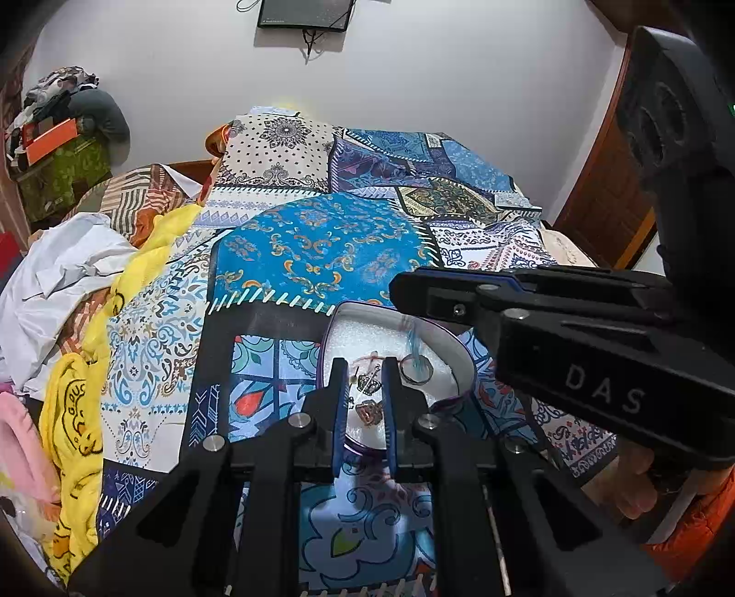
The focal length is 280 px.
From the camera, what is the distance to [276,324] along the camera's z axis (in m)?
0.189

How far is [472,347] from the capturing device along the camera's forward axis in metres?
0.210

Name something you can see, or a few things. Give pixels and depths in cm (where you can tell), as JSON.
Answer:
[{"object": "silver ring", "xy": [415, 367]}, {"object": "crown charms", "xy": [367, 382], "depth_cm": 15.9}, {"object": "heart-shaped tray", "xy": [464, 362], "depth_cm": 17.1}, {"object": "wall-mounted screen", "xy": [305, 14]}]

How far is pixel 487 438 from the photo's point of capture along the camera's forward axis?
14.8 centimetres

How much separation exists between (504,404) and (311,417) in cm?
13.6

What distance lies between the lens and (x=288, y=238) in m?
0.256

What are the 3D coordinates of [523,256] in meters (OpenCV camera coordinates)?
(0.177, -0.046, 0.285)

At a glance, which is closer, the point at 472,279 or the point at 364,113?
the point at 472,279

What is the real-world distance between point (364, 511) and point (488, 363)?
5.36 inches

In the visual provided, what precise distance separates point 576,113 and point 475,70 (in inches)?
36.75

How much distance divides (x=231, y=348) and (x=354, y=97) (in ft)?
4.618

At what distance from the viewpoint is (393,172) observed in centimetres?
62.0

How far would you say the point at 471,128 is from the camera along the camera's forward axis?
1361 millimetres

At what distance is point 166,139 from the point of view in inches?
39.48

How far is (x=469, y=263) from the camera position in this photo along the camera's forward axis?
29.7cm

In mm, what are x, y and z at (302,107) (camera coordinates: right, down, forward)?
(-322, -925, 1126)

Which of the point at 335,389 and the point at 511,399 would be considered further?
the point at 511,399

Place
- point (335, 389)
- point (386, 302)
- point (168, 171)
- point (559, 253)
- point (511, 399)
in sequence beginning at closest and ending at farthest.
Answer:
point (335, 389) < point (511, 399) < point (386, 302) < point (559, 253) < point (168, 171)
